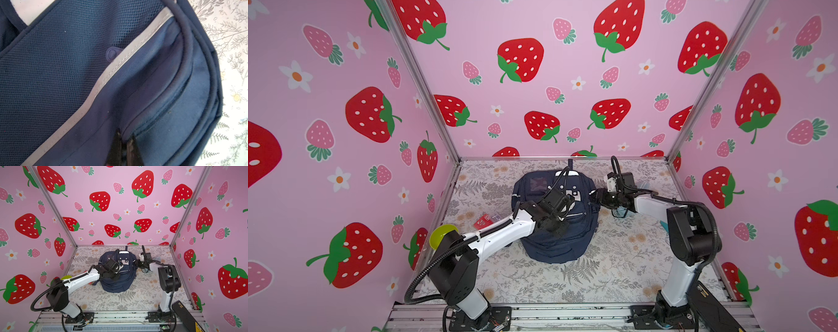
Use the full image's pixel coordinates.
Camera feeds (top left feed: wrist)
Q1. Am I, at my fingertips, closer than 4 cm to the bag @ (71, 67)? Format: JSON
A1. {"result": false}

